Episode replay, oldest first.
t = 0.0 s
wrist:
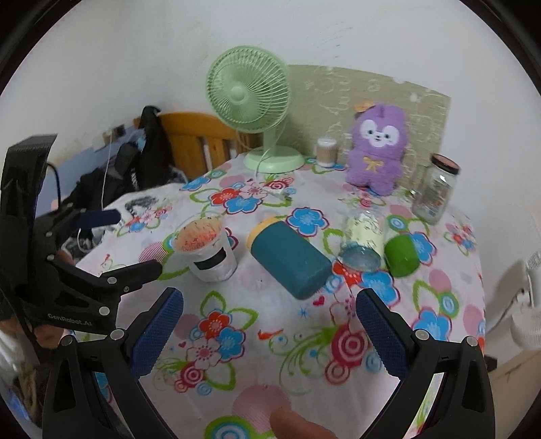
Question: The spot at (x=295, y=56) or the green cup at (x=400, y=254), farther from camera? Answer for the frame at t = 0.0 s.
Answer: spot at (x=295, y=56)

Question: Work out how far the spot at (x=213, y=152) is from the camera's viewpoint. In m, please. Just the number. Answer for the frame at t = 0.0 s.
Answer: 0.791

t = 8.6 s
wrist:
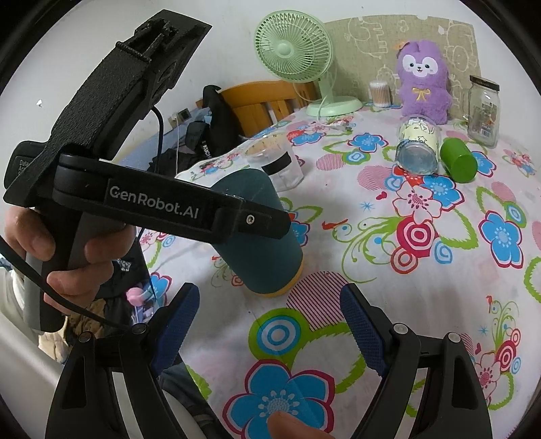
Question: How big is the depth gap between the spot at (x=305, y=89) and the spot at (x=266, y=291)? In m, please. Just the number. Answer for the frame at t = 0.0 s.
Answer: 0.213

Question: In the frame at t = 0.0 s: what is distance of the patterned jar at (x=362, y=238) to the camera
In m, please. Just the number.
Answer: 0.252

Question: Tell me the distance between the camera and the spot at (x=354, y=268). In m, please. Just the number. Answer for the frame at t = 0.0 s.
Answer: 0.284

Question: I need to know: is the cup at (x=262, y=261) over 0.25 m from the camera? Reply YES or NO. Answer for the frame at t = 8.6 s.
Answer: NO

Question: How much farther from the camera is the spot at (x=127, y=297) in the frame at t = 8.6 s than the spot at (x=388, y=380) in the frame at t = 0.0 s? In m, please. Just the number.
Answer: 0.502

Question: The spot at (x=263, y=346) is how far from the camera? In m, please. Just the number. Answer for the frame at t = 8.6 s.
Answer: 0.162

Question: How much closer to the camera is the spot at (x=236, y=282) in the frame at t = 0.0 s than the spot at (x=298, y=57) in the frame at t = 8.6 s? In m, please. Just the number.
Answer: 0.076

